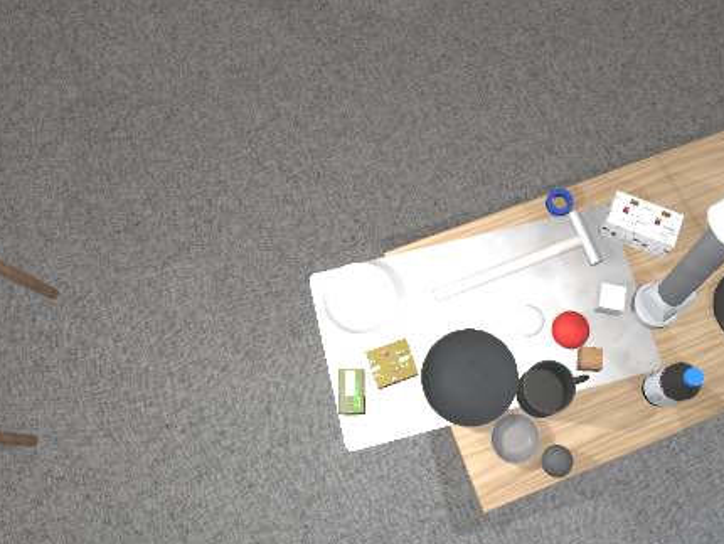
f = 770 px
**Estimate how far from the lens the bottle at column 672, row 384 is.**
about 1.24 m

**Quick one: depth of the ball at column 527, row 320?**
about 1.37 m

**The spot at column 377, row 373 — depth?**
about 1.40 m

**What depth would a depth sensor at the camera report for the box at column 640, row 224?**
about 1.39 m

**Which of the spot at column 455, row 344 and the spot at column 640, row 132 is at the front, depth-wise?**
the spot at column 455, row 344

**what is distance of the spot at column 640, row 218 to the camera**
about 1.39 m

**Please report the distance between the lens and the spot at column 559, row 401.**
about 1.39 m

